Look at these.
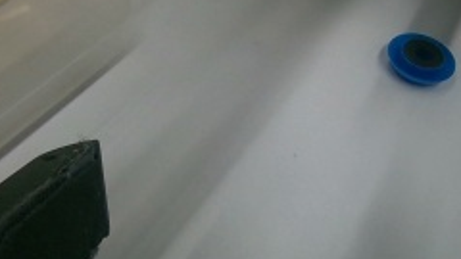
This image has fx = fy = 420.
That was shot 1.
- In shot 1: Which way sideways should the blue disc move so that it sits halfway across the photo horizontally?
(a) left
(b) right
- a
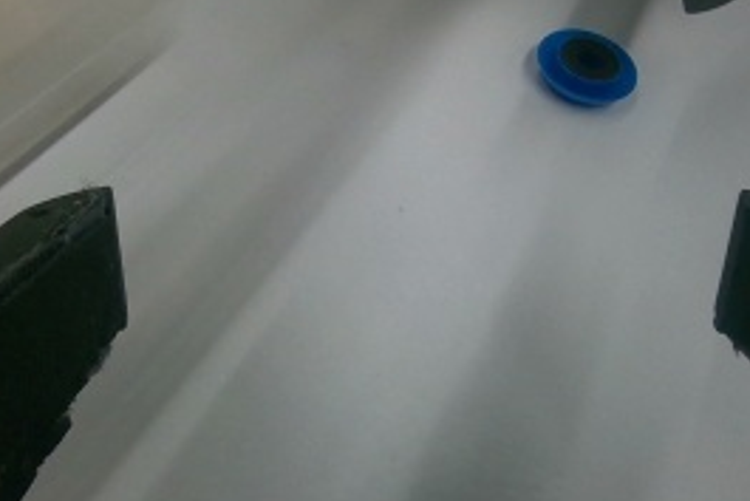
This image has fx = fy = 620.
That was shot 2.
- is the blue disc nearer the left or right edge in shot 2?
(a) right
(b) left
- a
